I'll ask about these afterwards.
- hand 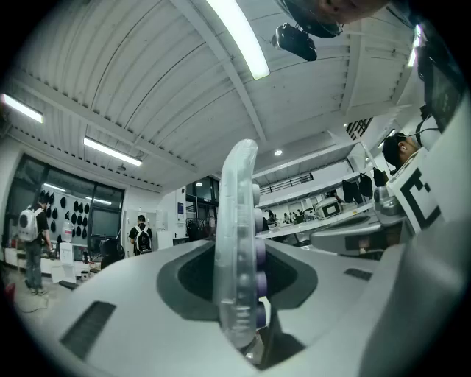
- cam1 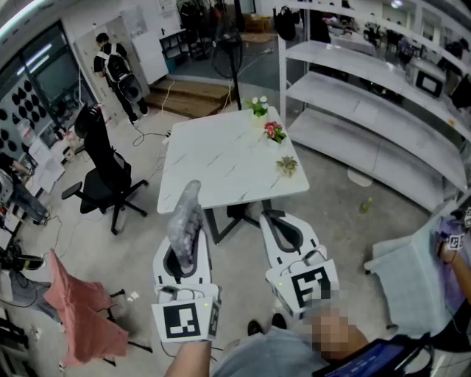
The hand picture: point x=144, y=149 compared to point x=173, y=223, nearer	point x=144, y=149
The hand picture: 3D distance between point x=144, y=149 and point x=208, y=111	1.39 meters
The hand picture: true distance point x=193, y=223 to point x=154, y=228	1.73 meters
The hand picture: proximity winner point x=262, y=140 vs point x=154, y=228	point x=262, y=140
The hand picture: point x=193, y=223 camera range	4.31 meters
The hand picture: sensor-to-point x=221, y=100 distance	1.41 meters
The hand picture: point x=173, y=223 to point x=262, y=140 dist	3.97 meters
